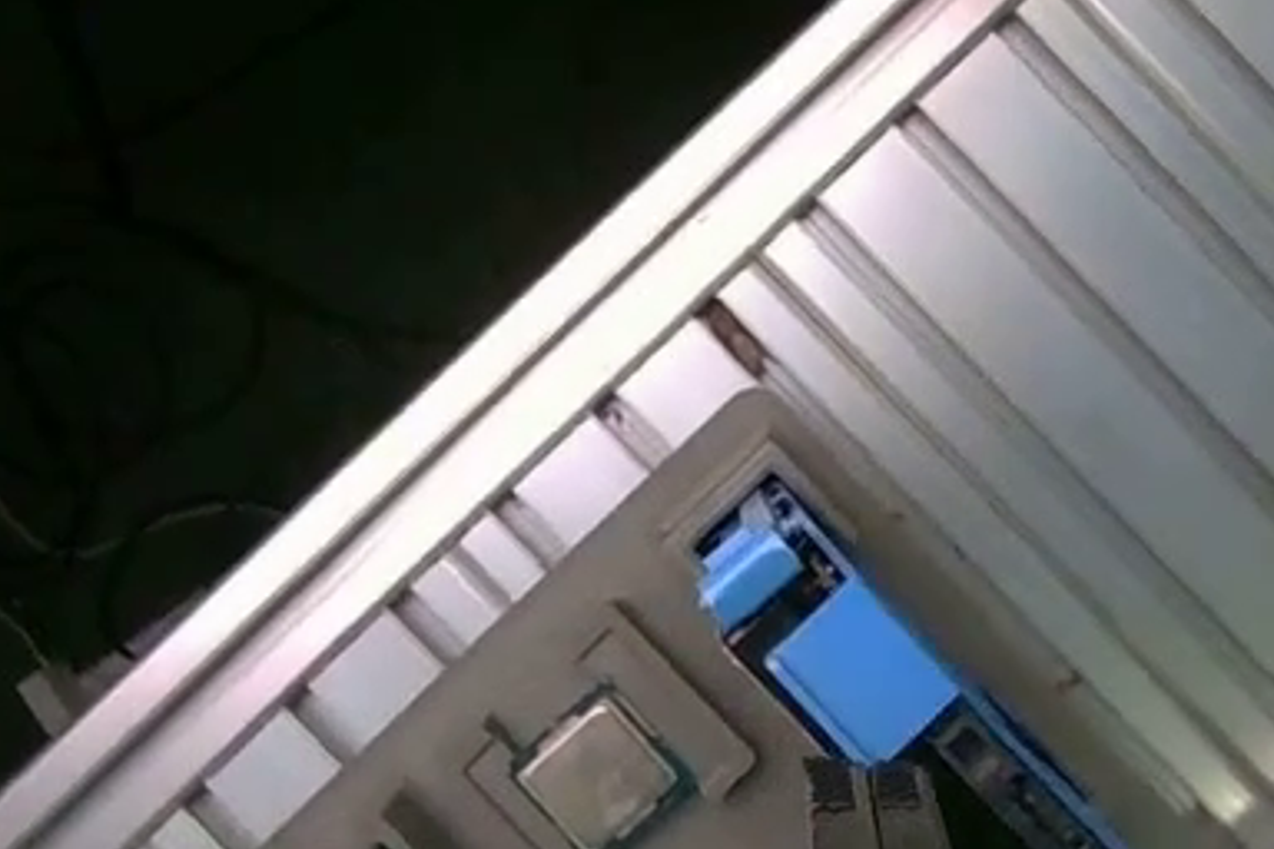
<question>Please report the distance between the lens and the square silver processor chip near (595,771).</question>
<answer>~34.8 centimeters.</answer>
